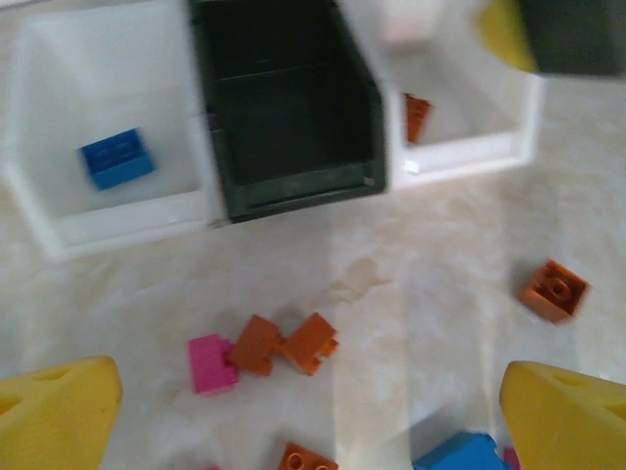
Question: How far away from the viewer does the point at (489, 138) sit (cm)?
Answer: around 28.9cm

Question: Estimate the camera's range to the table @ (440, 246). In cm, please.
Answer: around 29.9cm

